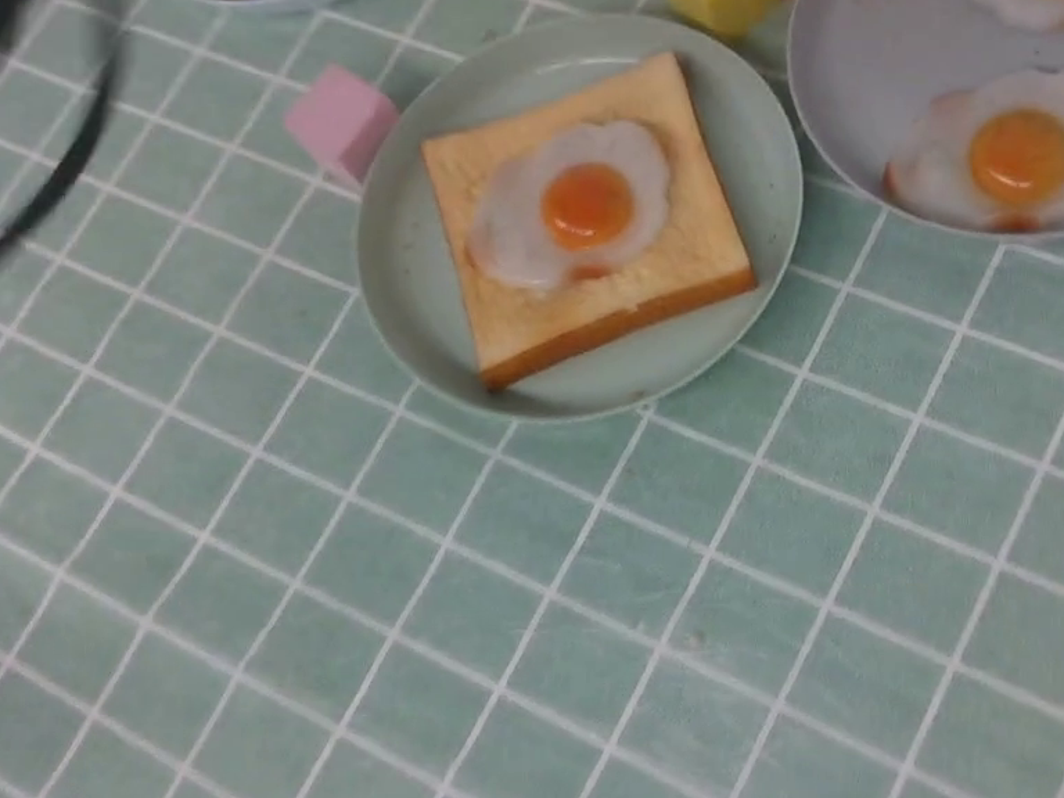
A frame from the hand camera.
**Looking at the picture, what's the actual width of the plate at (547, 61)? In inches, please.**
7.4

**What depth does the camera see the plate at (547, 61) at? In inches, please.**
21.7

